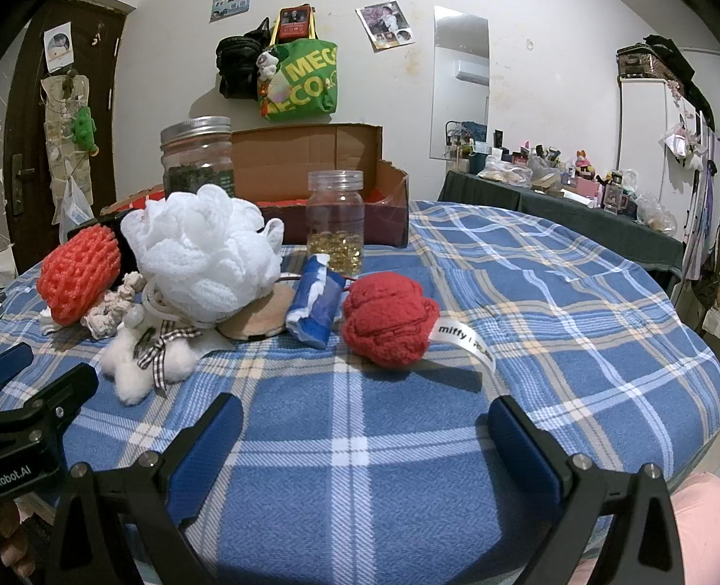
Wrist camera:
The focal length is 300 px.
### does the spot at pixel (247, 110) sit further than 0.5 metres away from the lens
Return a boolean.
True

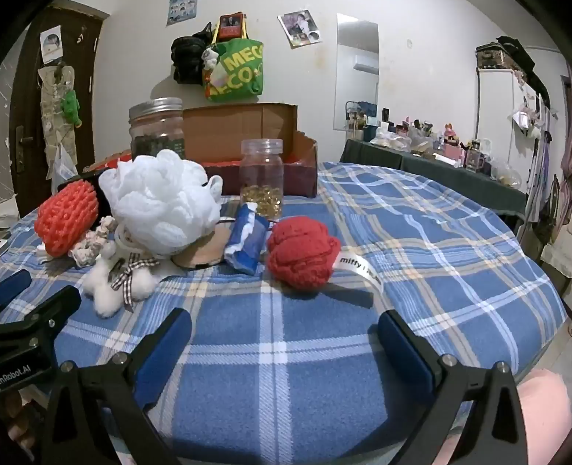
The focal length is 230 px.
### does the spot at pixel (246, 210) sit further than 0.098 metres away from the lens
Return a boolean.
True

